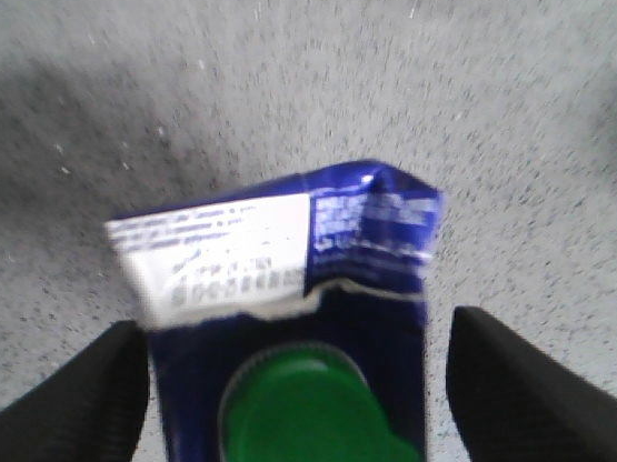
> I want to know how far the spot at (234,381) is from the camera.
Approx. 4.3 inches.
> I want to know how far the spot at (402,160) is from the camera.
Approx. 12.8 inches.
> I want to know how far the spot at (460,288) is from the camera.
Approx. 12.4 inches.
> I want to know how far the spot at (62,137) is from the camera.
Approx. 12.2 inches.
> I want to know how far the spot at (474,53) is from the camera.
Approx. 13.3 inches.
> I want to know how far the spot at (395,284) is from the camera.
Approx. 4.4 inches.
